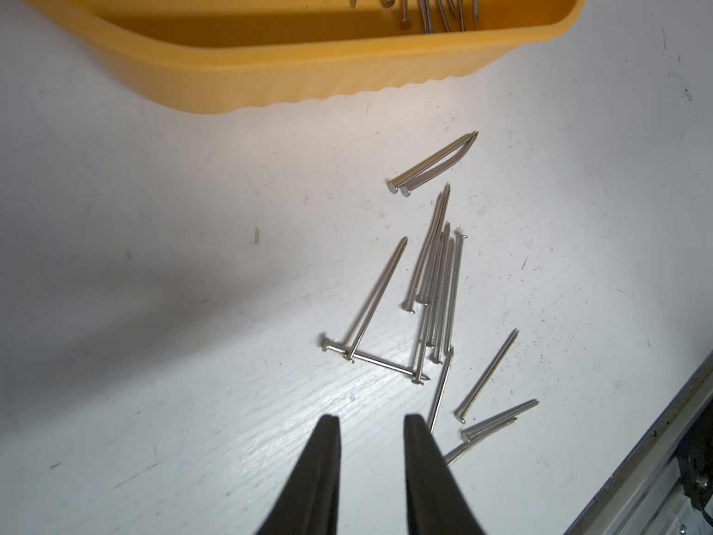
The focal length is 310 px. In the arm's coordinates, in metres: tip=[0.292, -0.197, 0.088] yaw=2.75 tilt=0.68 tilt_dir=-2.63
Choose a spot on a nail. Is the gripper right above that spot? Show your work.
Nail: at (462, 409)
Going straight down, the gripper lands at: (312, 361)
Offset right in the picture: about 0.098 m
Offset up in the picture: about -0.041 m
Picture right, in the arm's axes = (cos(yaw), sin(yaw)) = (cos(2.75), sin(2.75)) = (-0.924, 0.382)
Picture up, in the arm's axes = (-sin(yaw), cos(yaw)) = (-0.382, -0.924)
Move = offset right * picture right + offset up * picture up = 0.098 * (-0.924, 0.382) + (-0.041) * (-0.382, -0.924) = (-0.075, 0.075) m
Goal = tip + move = (0.292, -0.197) + (-0.075, 0.075) = (0.217, -0.122) m
Length of the move = sqrt((-0.075)^2 + 0.075^2) = 0.106 m
Lined up (within 0.02 m)? 0.106 >= 0.02, so no
